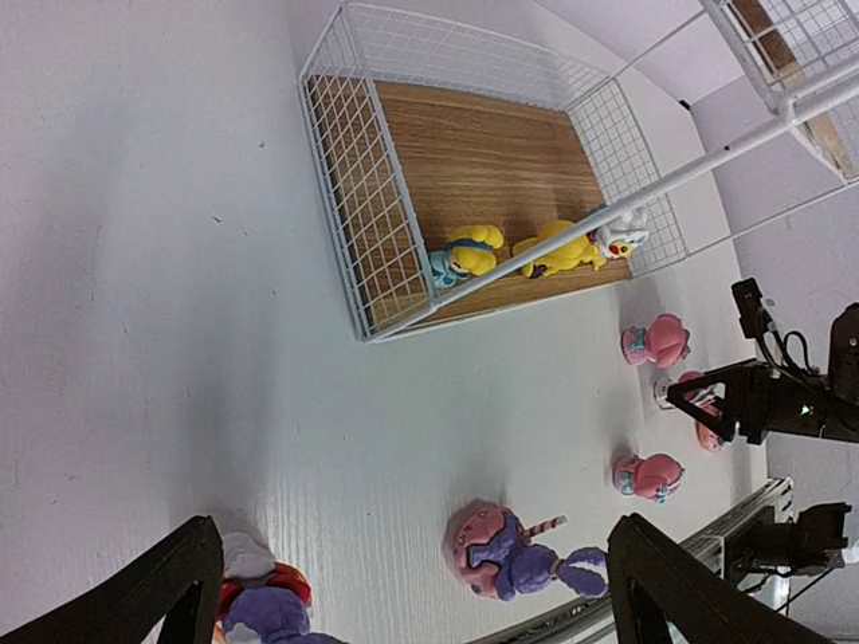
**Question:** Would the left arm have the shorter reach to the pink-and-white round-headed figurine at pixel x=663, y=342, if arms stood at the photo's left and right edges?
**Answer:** no

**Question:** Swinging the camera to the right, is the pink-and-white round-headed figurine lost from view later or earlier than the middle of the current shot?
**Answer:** later

